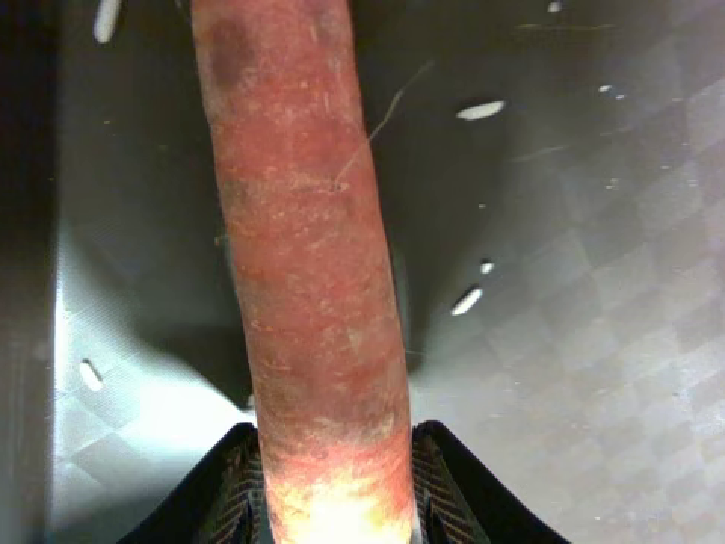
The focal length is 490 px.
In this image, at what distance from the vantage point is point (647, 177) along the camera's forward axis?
95 mm

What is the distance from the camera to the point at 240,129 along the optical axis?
68 mm

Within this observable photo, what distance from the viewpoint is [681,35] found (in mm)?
83

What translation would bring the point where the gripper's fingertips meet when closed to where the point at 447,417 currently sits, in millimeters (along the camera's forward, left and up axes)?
(20, -26, 0)

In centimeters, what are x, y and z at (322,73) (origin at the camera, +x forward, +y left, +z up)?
(6.7, 0.6, 2.7)

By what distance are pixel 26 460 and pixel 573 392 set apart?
12.1cm

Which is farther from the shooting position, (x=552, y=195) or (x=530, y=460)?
(x=530, y=460)

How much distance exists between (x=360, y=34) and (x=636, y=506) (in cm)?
15.5

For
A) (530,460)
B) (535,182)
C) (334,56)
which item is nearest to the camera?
(334,56)

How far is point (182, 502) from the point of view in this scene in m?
0.06

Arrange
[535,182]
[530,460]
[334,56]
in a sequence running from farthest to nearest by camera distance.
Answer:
[530,460], [535,182], [334,56]

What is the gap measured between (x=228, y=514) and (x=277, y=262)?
37 mm

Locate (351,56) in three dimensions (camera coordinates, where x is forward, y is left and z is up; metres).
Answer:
(0.070, 0.002, 0.031)

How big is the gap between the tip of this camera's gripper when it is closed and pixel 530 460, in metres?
0.06

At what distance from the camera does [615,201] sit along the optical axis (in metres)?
0.10

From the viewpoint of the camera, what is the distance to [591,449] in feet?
0.43

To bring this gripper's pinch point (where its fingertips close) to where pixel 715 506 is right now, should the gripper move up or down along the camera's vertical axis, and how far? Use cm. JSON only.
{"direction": "down", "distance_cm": 4.1}

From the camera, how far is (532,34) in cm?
7.8

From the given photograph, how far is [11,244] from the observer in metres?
0.07

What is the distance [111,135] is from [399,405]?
0.06 m

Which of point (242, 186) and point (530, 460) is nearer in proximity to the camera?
point (242, 186)

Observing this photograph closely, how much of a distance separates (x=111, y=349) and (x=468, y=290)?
6.9 cm

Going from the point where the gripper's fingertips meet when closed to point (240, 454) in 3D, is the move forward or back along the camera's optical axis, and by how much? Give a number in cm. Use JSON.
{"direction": "back", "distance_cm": 1.7}

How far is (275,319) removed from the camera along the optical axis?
0.08m

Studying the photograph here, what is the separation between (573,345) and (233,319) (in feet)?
0.25

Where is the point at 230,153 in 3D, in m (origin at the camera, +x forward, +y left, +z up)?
(0.070, 0.019, 0.017)

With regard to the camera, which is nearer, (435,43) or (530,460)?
(435,43)
